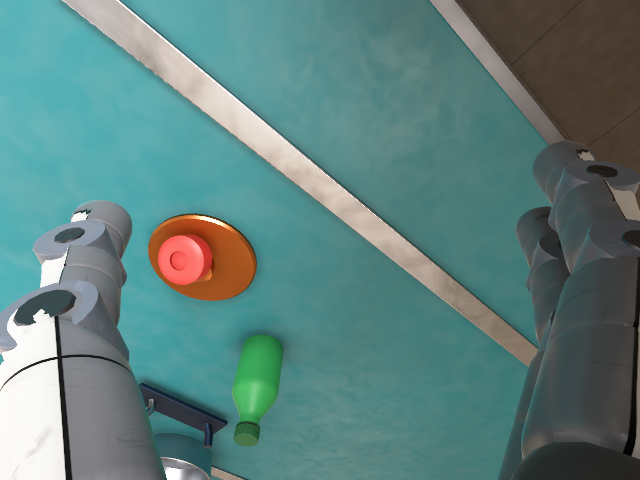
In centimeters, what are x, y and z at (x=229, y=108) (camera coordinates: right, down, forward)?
(-9.3, -13.5, 38.6)

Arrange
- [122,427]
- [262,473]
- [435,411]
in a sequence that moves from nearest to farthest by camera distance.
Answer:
[122,427], [435,411], [262,473]

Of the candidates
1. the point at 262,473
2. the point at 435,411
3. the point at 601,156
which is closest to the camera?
the point at 435,411

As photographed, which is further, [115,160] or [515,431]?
[115,160]

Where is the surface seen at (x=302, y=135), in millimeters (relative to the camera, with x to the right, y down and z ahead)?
(-19, -113, 405)

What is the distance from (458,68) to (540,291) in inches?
12.88

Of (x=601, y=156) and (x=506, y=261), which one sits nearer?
(x=506, y=261)

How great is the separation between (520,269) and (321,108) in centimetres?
33.7

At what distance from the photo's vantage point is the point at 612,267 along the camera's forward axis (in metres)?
0.063

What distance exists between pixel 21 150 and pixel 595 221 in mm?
534

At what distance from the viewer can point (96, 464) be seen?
0.051 m

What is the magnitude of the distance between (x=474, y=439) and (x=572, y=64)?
3.511 ft

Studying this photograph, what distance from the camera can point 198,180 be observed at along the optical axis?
44.0cm

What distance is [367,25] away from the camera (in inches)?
13.57

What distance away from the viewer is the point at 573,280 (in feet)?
0.220

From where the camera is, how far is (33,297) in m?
0.080

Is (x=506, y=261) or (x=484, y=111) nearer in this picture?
(x=484, y=111)

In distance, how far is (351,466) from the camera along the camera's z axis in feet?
2.711

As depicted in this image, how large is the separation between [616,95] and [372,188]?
1.166 m

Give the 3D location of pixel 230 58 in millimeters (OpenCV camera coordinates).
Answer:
(-87, -176, 364)

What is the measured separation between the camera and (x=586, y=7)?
102.2 centimetres

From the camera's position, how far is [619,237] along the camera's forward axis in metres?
0.069

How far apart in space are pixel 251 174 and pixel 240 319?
243 mm
